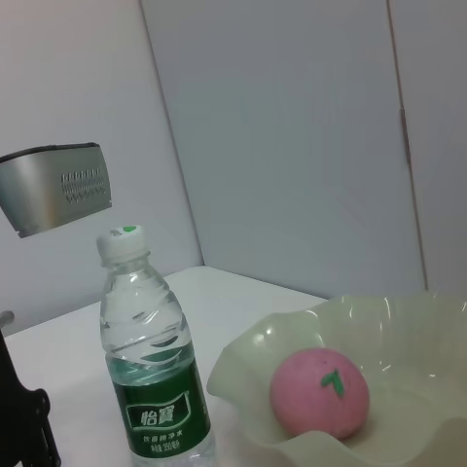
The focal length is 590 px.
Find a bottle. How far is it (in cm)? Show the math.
Location: (154, 388)
Edges: (105, 361), (191, 341)
Span in pixels = √((191 - 105)² + (361 - 341)²) = 88 px
True span ≈ 5.9 cm
Distance from the camera = focal length × true span / span in pixels = 590 × 5.9 / 88 = 39.6 cm
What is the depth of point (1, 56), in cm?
77.4
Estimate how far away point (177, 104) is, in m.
0.829
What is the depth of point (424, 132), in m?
0.495
